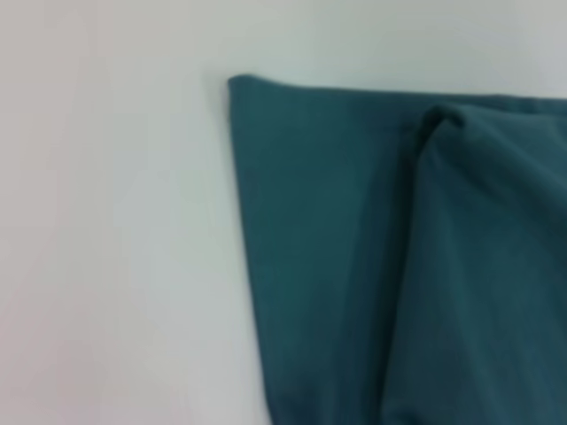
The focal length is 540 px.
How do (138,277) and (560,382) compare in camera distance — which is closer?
(138,277)

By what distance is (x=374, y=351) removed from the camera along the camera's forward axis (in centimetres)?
24.2

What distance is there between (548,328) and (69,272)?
21.8cm

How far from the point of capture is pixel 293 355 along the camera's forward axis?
22.9 centimetres

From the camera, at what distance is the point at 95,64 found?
0.241 metres

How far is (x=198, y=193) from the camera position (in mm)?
238

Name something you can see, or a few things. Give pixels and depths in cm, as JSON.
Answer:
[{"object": "shirt", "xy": [354, 266], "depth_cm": 25.2}]

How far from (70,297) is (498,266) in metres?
0.193

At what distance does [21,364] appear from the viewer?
19.5 cm

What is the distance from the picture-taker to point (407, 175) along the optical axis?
277 millimetres

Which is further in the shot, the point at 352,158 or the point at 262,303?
the point at 352,158

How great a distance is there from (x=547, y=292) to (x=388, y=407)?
100mm

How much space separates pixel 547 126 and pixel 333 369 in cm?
18.9

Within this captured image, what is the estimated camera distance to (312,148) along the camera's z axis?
0.868ft

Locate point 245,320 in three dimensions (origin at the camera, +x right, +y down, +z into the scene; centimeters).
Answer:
(-1.3, 4.4, 22.7)

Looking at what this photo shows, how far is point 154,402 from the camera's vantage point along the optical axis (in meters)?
0.206

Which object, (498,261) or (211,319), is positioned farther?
(498,261)

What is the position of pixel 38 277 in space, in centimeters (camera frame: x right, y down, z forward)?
(-9.0, 2.3, 20.6)
